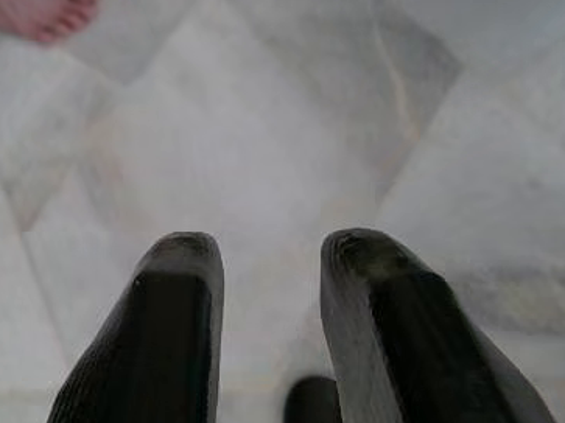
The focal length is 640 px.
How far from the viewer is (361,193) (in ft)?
2.400

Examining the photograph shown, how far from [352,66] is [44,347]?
0.485 meters

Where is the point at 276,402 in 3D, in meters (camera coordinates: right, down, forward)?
(-0.008, 0.201, 0.675)

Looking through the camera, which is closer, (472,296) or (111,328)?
(111,328)

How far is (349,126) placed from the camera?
753 mm

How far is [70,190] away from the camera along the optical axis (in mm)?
734

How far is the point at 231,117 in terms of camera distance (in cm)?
75.5

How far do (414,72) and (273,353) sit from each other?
37.1 cm

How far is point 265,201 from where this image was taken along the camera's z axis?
728 millimetres

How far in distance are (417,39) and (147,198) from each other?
1.244 feet

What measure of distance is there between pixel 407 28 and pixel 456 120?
133mm

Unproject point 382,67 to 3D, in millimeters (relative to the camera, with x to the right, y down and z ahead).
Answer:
(117, -173, 774)

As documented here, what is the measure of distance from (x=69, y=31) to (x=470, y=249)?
21.78 inches

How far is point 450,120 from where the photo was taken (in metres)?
0.757

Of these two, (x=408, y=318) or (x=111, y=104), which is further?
(x=111, y=104)

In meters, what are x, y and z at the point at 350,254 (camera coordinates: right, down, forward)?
(0.009, 0.006, 0.087)

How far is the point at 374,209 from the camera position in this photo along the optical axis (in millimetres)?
727

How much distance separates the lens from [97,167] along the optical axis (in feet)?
2.430

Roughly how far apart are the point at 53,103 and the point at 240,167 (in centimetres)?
24.9

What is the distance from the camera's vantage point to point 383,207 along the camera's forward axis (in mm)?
728

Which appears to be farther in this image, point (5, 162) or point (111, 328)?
point (5, 162)
